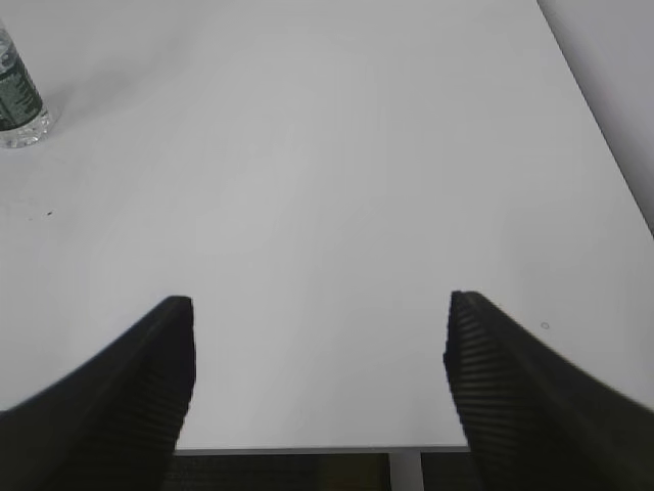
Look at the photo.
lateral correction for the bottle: Left.
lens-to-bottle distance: 44.6cm.
